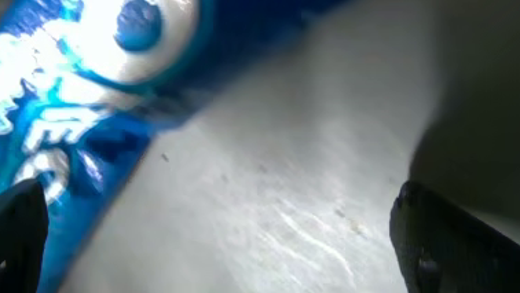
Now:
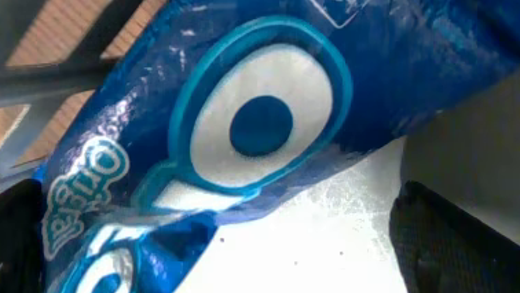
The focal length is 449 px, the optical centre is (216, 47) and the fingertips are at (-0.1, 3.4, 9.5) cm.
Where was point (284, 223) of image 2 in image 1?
[217, 138]
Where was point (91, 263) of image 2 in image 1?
[27, 157]
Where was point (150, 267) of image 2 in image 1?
[85, 168]
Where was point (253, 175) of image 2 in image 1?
[141, 71]
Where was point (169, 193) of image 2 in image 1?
[74, 88]
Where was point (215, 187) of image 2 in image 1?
[111, 83]
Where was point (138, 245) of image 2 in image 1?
[74, 149]
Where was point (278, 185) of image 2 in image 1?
[167, 83]
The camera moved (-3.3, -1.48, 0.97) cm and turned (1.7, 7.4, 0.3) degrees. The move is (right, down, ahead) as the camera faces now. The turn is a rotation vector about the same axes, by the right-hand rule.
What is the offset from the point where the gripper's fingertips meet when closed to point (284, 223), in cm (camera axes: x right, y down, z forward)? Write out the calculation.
Match in image 1: (217, 138)
Lens distortion: small
Corrected for the turn = (217, 138) rotated by (-1.7, -7.4, -0.3) degrees = (159, 153)
Shift in x = 159 - 284 = -125 px
Pixels from centre = 159 - 216 = -57 px
Depth = (focal length × move right - pixels from centre × move ahead) / shift = (449 × (-3.3) - (-57) × 0.97) / (-125) = (-1481.7 - (-55.29)) / (-125) = -1426.41 / (-125) = 11.4 cm
Right of the camera = (x - centre x) × depth / focal length = (284 - 216) × 11.4 / 449 = 1.7 cm
Down from the camera = (y - centre y) × depth / focal length = (223 - 47) × 11.4 / 449 = 4.5 cm
From the fingertips = (right, down, depth) - fingertips = (1.7, 4.5, 11.4) - (-0.1, 3.4, 9.5) = (1.8, 1.1, 1.9) cm
Between the fingers? no
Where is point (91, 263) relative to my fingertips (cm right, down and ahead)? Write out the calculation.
Match in image 1: (27, 157)
Lens distortion: small
Corrected for the turn = (27, 157) rotated by (-1.7, -7.4, -0.3) degrees = (-47, 180)
Shift in x = -47 - 91 = -138 px
Pixels from centre = -47 - 216 = -263 px
Depth = (focal length × move right - pixels from centre × move ahead) / shift = (449 × (-3.3) - (-263) × 0.97) / (-138) = (-1481.7 - (-255.11)) / (-138) = -1226.59 / (-138) = 8.9 cm
Right of the camera = (x - centre x) × depth / focal length = (91 - 216) × 8.9 / 449 = -2.5 cm
Down from the camera = (y - centre y) × depth / focal length = (263 - 47) × 8.9 / 449 = 4.3 cm
From the fingertips = (right, down, depth) - fingertips = (-2.5, 4.3, 8.9) - (-0.1, 3.4, 9.5) = (-2.4, 0.9, -0.6) cm
Between the fingers? maybe
